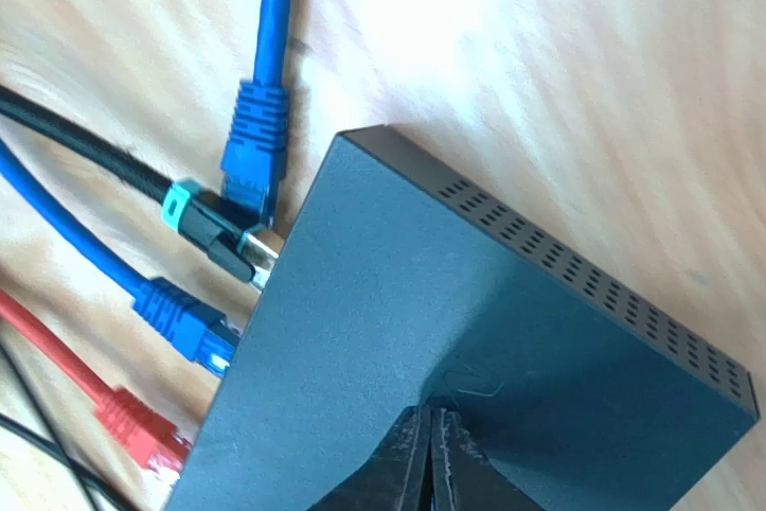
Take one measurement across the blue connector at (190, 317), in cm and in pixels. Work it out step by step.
True size ~ 1.4 cm
Opposite edges: (174, 347), (200, 301)
Size in pixels = sqrt((200 - 174)**2 + (347 - 301)**2) = 53 px
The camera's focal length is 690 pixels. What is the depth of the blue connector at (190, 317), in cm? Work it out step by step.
Depth = focal length * true size / size in pixels = 690 * 1.4 / 53 = 18.2 cm
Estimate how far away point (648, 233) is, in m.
0.148
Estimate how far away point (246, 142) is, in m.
0.160
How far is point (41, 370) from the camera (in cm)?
22.2
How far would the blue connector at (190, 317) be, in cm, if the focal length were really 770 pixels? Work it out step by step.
Depth = focal length * true size / size in pixels = 770 * 1.4 / 53 = 20.3 cm
